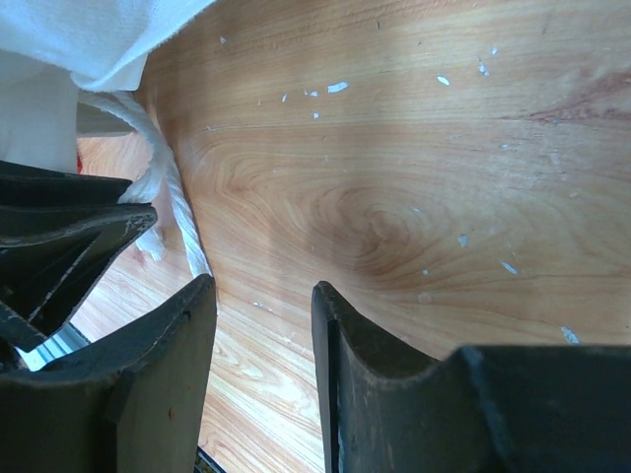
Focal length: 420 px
I want the one farther from the camera, the spot at <240, 146> or the spot at <41, 82>.
A: the spot at <41, 82>
B: the spot at <240, 146>
Answer: B
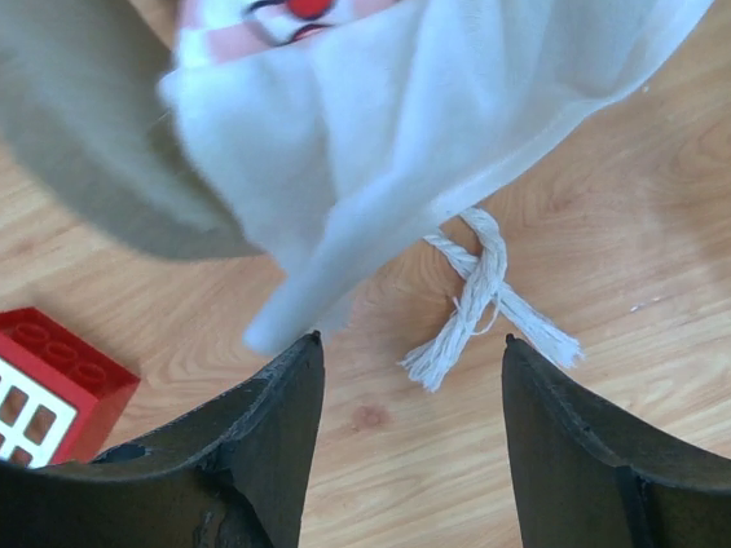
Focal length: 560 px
I want the one farther from the camera, the spot at <255, 16> or the spot at <646, 184>.
A: the spot at <255, 16>
B: the spot at <646, 184>
Answer: B
